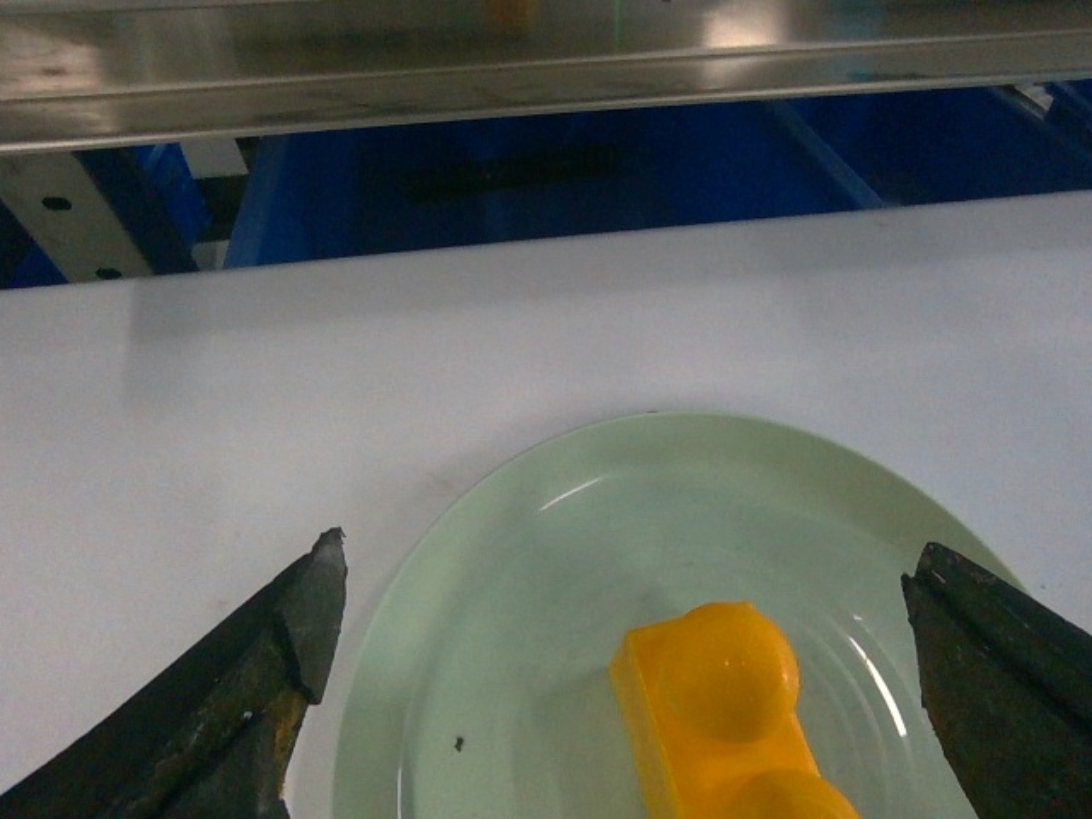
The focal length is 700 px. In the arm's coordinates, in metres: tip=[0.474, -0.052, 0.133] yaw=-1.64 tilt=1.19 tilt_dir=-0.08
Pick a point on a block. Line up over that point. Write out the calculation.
Block: pixel (727, 707)
Where the gripper would land: (596, 736)
Gap right in the image ≈ 0.023 m
Gap up in the image ≈ -0.006 m, ignoring height (the point only appears above the landing spot because of the viewpoint)
Image right, in the arm's axes = (cos(yaw), sin(yaw)) = (cos(-1.64), sin(-1.64)) = (-0.069, -0.998)
Image up, in the arm's axes = (-sin(yaw), cos(yaw)) = (0.998, -0.069)
Move = gap right · image right + gap up · image up = 0.023 · (-0.069, -0.998) + (-0.006) · (0.998, -0.069) = (-0.008, -0.023) m
Target = tip + move = (0.474, -0.052) + (-0.008, -0.023) = (0.466, -0.075) m
Distance to move = √((-0.008)² + (-0.023)²) = 0.024 m
Already lined up (within 0.02 m)? 0.024 ≥ 0.02, so no
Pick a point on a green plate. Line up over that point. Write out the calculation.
Green plate: pixel (511, 649)
Where the gripper would land: (596, 736)
Gap right in the image ≈ -0.022 m
Gap up in the image ≈ 0.023 m
Image right, in the arm's axes = (cos(yaw), sin(yaw)) = (cos(-1.64), sin(-1.64)) = (-0.069, -0.998)
Image up, in the arm's axes = (-sin(yaw), cos(yaw)) = (0.998, -0.069)
Move = gap right · image right + gap up · image up = -0.022 · (-0.069, -0.998) + 0.023 · (0.998, -0.069) = (0.024, 0.020) m
Target = tip + move = (0.474, -0.052) + (0.024, 0.020) = (0.498, -0.032) m
Distance to move = √(0.024² + 0.020²) = 0.031 m
Already lined up (within 0.02 m)? 0.031 ≥ 0.02, so no
